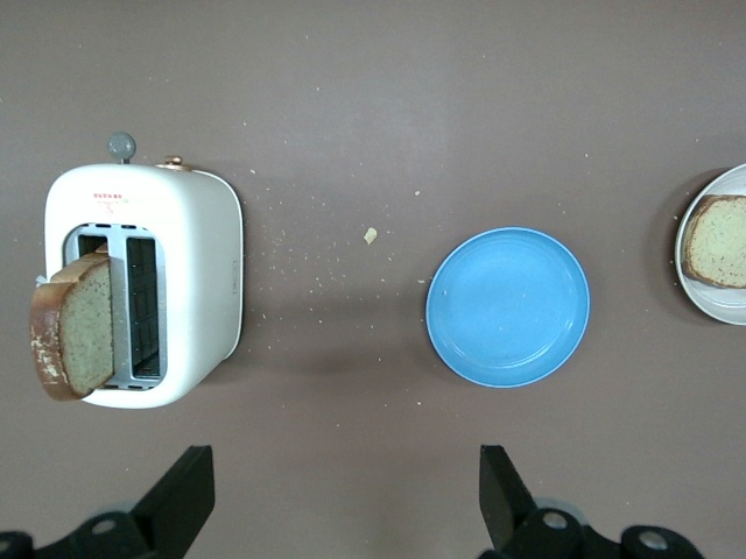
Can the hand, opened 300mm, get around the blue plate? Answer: Yes.
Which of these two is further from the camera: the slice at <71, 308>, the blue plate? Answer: It's the blue plate.
